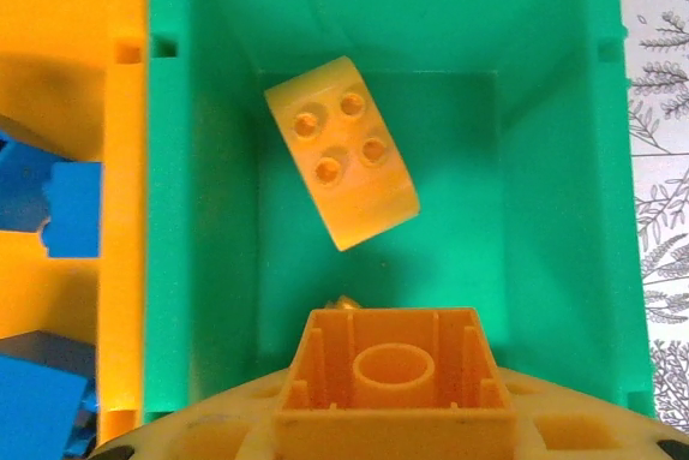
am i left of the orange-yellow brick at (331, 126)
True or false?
false

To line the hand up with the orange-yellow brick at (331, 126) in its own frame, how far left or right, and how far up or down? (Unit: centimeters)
left by 2 cm, then up by 3 cm

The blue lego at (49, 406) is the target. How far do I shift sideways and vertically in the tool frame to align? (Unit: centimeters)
left by 11 cm, then down by 5 cm

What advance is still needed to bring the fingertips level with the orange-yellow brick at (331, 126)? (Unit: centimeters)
8 cm

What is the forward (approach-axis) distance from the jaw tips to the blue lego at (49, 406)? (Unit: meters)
0.04 m

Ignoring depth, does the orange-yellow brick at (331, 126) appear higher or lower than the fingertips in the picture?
higher

